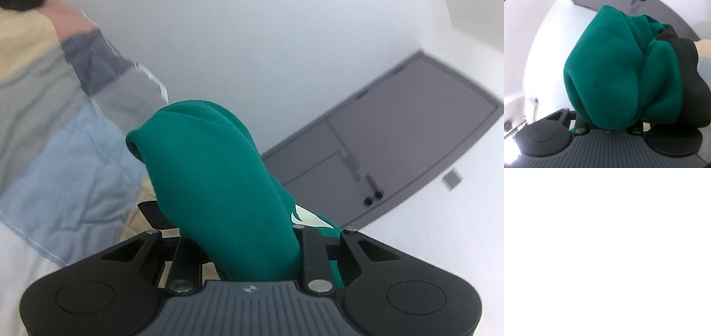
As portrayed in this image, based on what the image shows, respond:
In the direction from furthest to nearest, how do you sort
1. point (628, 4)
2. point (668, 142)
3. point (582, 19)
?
point (582, 19) > point (628, 4) > point (668, 142)

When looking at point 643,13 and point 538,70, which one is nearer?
point 643,13

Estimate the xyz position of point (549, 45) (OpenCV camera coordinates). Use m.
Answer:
(-1.282, -0.774, 1.655)

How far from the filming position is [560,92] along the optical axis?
1779 millimetres

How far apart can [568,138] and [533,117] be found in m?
2.67

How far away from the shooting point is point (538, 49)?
1.64 meters

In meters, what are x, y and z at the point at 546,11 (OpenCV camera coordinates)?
(-1.428, -1.574, 1.355)

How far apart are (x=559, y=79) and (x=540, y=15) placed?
1552mm

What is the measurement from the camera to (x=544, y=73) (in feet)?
5.63

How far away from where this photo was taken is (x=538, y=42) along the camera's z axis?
1.61 metres

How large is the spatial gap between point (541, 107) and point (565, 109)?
244.2cm

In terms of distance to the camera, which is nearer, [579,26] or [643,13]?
[643,13]

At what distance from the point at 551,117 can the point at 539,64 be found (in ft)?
7.37

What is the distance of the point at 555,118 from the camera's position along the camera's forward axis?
72 mm

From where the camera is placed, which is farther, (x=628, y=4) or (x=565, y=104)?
(x=565, y=104)

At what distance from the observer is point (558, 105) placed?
181.0 cm

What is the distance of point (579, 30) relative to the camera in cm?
163.3

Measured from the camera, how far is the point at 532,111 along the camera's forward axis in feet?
5.44

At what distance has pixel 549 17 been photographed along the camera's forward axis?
1.50 metres

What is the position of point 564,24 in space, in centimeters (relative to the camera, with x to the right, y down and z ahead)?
(-94.4, -119.2, 160.2)

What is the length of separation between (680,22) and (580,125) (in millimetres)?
1180

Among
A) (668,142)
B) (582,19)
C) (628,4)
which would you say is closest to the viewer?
(668,142)

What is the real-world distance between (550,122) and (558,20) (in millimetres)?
2310
